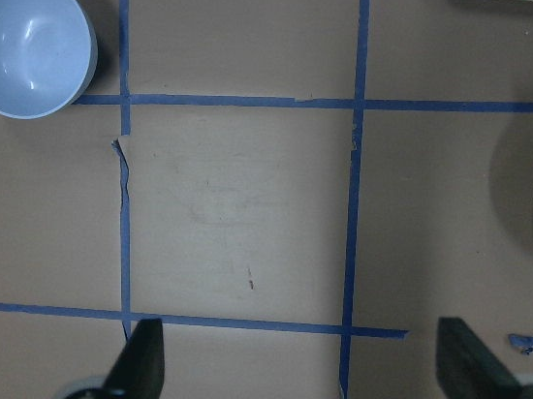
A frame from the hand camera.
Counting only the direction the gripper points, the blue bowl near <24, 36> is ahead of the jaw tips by 313 mm.
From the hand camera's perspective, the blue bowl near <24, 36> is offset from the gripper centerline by 157 mm up.
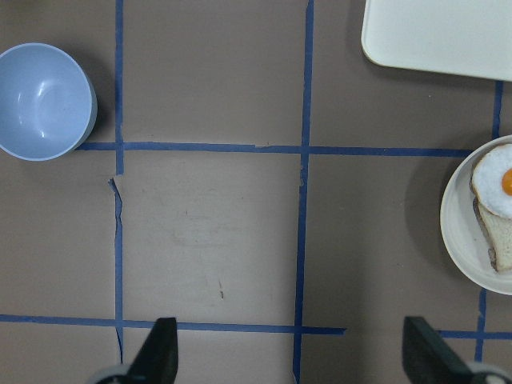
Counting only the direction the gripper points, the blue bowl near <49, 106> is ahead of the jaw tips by 324 mm.
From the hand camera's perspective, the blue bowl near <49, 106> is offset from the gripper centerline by 132 mm up.
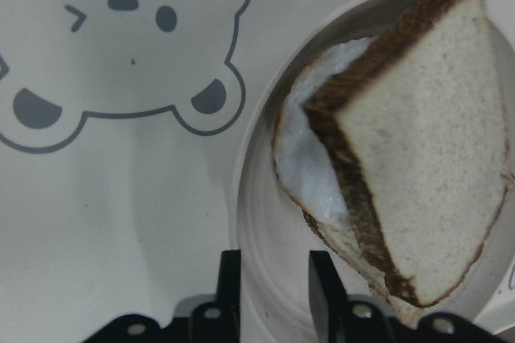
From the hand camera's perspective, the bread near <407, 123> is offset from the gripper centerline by 59 mm up.
